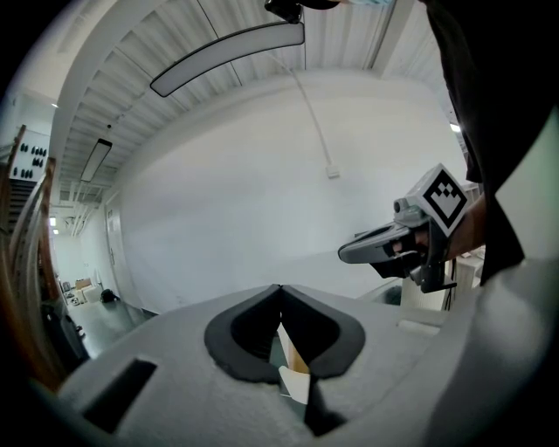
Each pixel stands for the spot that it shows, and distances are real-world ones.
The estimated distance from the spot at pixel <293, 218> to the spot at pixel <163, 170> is 62.7in.
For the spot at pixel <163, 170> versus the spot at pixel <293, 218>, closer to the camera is the spot at pixel <293, 218>.
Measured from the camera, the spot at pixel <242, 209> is 41.3in away.
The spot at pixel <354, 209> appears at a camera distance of 36.8in.
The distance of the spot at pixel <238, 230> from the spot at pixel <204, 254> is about 16.6in.
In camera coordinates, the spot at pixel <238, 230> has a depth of 41.5in.
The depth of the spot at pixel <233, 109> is 42.0in.
